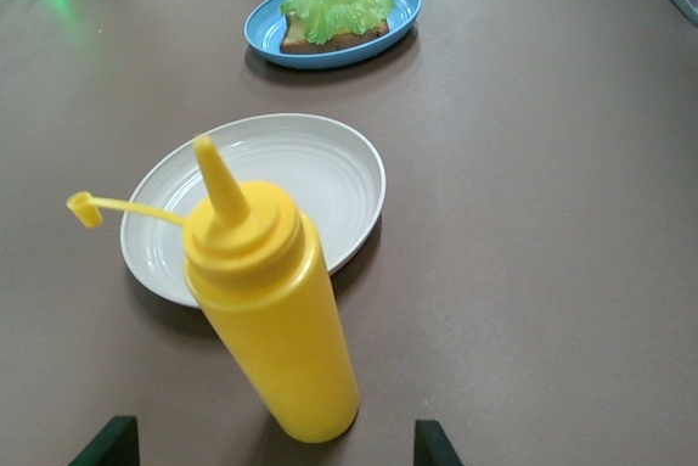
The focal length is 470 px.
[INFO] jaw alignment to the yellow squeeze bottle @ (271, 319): Left by 0 cm and up by 4 cm.
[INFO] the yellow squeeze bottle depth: 15 cm.
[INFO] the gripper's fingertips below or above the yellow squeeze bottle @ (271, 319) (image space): Below.
